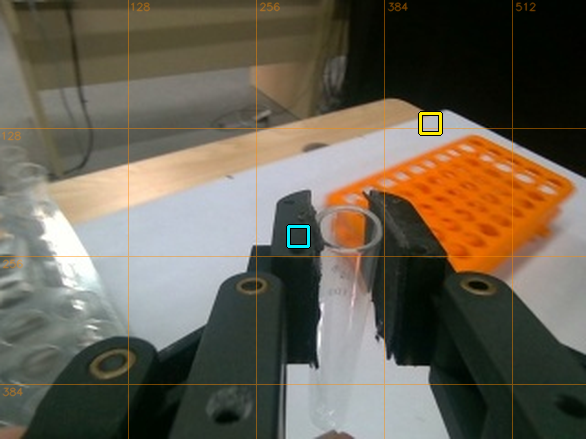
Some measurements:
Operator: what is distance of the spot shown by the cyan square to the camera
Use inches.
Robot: 3.5
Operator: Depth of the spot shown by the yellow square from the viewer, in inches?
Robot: 22.9
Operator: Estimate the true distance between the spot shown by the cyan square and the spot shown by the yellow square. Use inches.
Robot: 21.8
